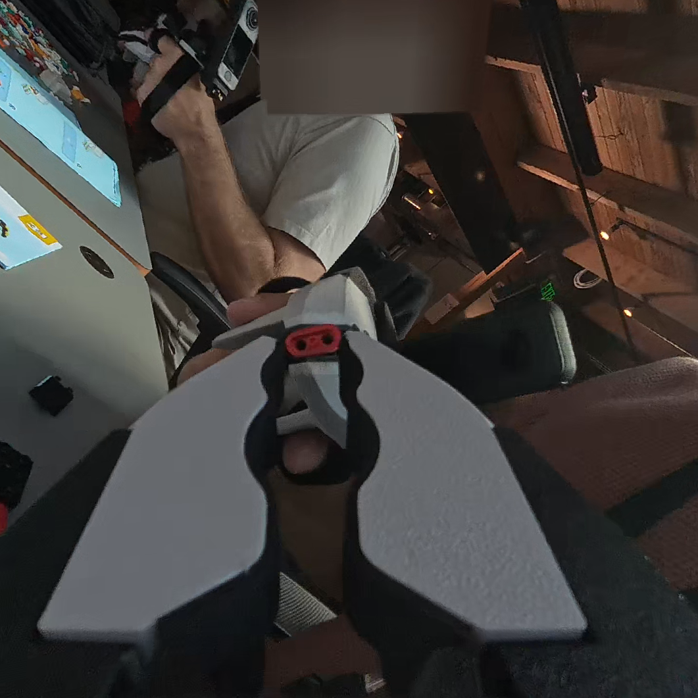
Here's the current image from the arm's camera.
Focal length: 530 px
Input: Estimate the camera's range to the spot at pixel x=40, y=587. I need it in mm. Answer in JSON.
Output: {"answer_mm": 63}
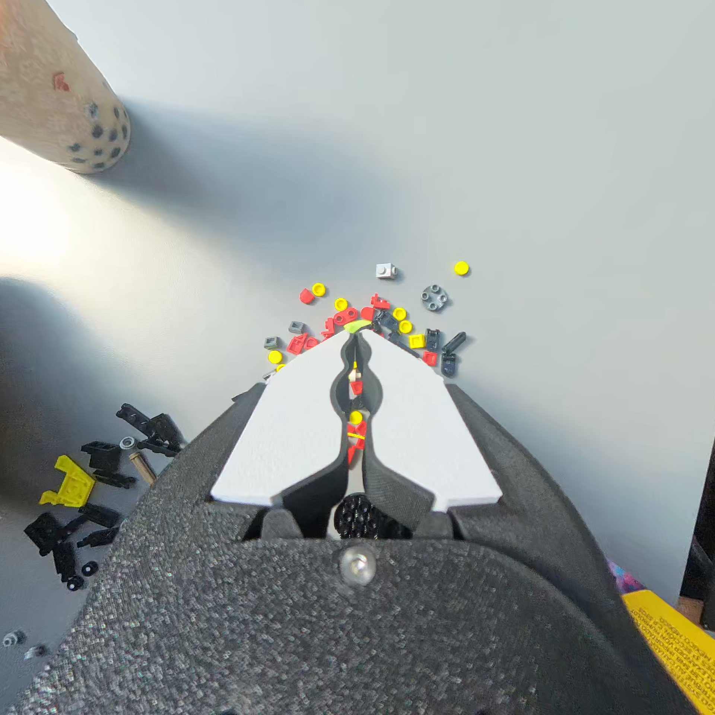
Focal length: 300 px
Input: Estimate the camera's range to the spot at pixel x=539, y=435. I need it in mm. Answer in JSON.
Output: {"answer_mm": 190}
